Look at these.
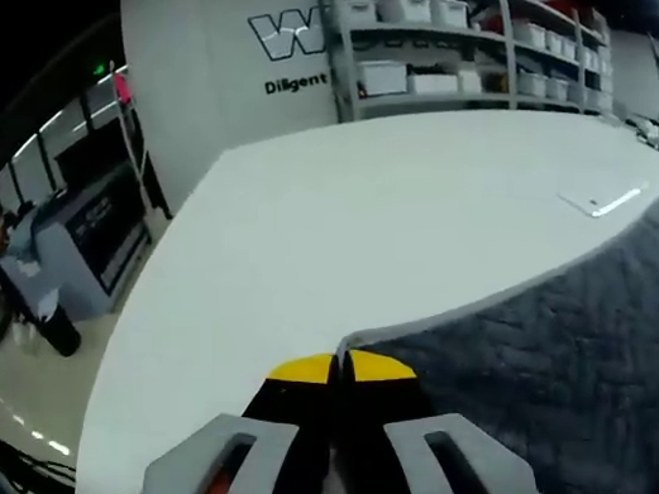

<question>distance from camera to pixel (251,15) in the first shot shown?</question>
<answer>The camera is separated from pixel (251,15) in the first shot shown by 1.8 meters.</answer>
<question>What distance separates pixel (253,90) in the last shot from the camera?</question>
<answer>The camera sees pixel (253,90) in the last shot at a depth of 2.2 meters.</answer>
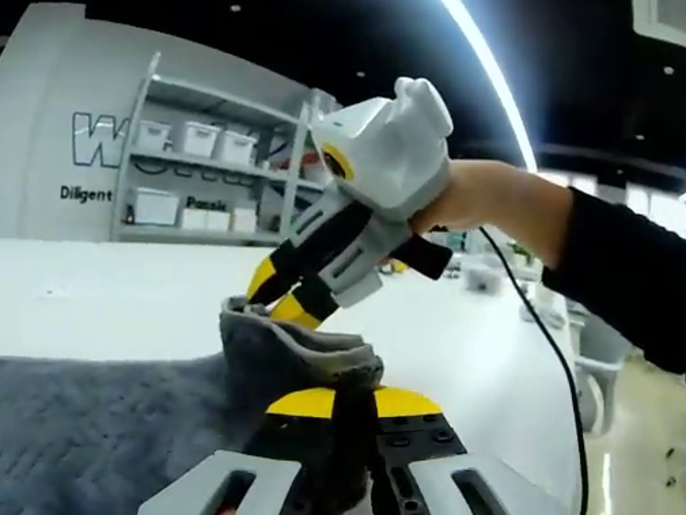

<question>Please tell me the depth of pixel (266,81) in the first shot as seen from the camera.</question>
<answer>The camera sees pixel (266,81) in the first shot at a depth of 2.2 meters.</answer>
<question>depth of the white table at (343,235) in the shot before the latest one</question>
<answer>The estimated depth of the white table at (343,235) in the shot before the latest one from the camera is 0.2 meters.</answer>
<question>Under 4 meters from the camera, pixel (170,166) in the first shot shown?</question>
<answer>yes</answer>
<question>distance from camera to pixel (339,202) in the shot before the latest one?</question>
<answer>Seen from the camera, pixel (339,202) in the shot before the latest one lies at a depth of 0.3 meters.</answer>
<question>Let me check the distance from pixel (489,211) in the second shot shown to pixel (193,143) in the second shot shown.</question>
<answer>The estimated distance from pixel (193,143) in the second shot shown to pixel (489,211) in the second shot shown is 2.2 meters.</answer>
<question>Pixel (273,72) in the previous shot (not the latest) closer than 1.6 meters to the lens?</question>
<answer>no</answer>
